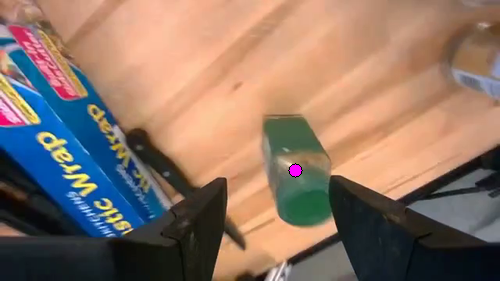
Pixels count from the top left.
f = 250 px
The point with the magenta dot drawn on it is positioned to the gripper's right.
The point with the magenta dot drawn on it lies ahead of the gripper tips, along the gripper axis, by 6.6 cm.
